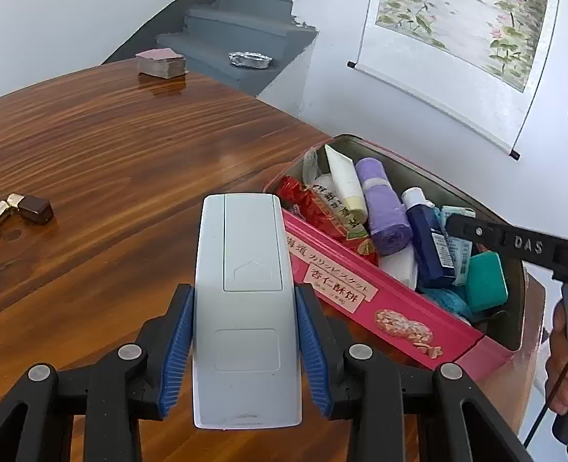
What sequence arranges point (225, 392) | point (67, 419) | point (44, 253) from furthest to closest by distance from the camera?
point (44, 253) → point (225, 392) → point (67, 419)

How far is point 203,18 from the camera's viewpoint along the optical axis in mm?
1528

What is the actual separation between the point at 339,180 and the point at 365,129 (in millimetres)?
1183

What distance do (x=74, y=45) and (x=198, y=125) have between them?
1601 mm

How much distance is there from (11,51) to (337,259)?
190.8cm

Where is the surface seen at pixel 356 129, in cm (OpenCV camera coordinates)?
(34.5, -46.3, 137.4)

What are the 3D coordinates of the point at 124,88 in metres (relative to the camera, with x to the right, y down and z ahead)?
(-0.302, -0.276, 0.499)

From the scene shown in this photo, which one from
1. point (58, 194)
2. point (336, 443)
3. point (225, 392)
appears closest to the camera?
point (225, 392)

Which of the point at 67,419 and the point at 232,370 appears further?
the point at 232,370

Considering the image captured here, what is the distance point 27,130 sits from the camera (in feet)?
1.147

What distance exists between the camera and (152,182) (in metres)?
0.315

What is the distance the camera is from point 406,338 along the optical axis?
220mm

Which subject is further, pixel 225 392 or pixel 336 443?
pixel 336 443

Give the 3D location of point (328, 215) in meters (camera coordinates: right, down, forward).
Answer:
(0.036, -0.013, 0.248)

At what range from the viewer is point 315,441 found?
0.549ft

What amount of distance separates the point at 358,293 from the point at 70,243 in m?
0.249

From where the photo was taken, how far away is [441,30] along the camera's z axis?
86.9 centimetres

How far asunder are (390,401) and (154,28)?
2141 mm

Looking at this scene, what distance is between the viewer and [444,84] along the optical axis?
38.35 inches

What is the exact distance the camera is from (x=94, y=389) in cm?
5.7

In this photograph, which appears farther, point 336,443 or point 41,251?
point 41,251

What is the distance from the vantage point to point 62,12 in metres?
1.054
